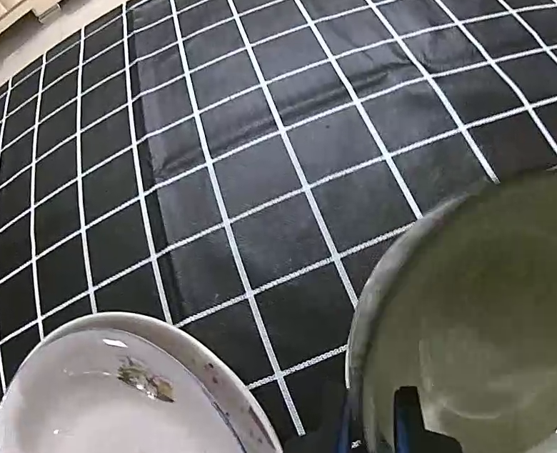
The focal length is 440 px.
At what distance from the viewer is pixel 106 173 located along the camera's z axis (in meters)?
0.308

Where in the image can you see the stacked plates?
(114, 432)

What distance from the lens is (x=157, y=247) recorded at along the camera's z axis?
26.9 cm

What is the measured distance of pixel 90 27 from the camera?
41.1cm

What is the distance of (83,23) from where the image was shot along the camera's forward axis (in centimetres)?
123.7

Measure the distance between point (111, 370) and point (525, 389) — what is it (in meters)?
0.190

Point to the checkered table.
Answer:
(364, 89)

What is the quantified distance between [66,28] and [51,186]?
1.267 metres

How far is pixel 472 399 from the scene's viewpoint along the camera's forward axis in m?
0.124

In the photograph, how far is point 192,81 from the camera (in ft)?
1.064

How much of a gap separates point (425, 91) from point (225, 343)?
202 mm

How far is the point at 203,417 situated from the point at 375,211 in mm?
144

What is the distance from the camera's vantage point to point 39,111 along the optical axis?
0.371m

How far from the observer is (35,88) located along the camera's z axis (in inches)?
15.41

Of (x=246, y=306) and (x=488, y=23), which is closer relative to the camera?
(x=246, y=306)

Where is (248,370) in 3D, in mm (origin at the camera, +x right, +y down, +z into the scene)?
(-18, 75, 223)

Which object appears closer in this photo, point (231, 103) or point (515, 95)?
point (515, 95)

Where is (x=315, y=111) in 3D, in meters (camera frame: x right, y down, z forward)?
(0.023, -0.076, 0.282)
